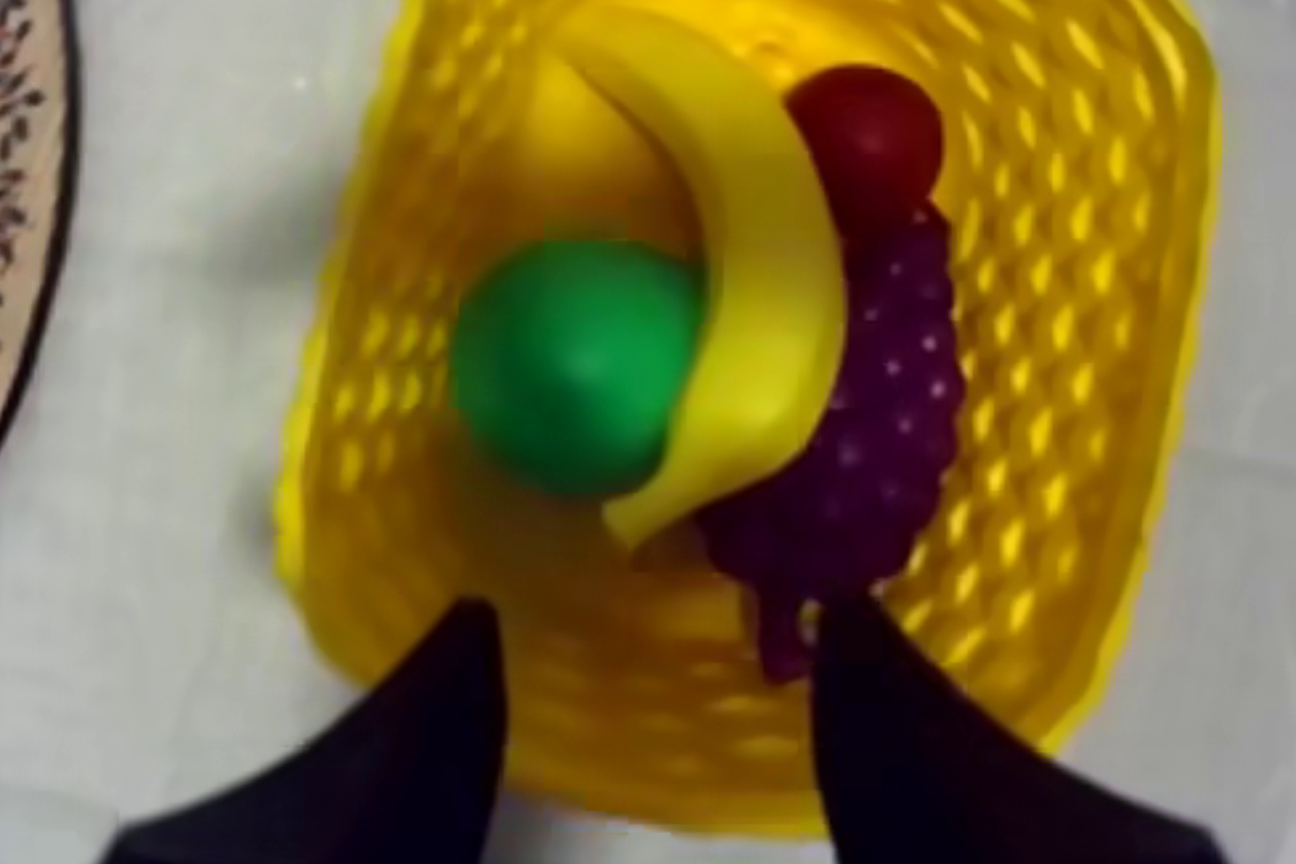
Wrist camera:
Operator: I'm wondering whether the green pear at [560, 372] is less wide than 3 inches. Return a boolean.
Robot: True
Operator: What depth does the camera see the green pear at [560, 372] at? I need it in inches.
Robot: Approx. 8.7 inches
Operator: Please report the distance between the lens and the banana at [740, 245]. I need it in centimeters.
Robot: Approx. 22.6 centimeters
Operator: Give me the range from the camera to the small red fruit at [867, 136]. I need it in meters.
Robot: Approx. 0.252 meters
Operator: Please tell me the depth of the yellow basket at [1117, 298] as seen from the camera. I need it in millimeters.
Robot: Approx. 236 millimeters
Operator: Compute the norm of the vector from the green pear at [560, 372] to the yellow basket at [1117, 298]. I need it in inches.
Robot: Approx. 5.3 inches
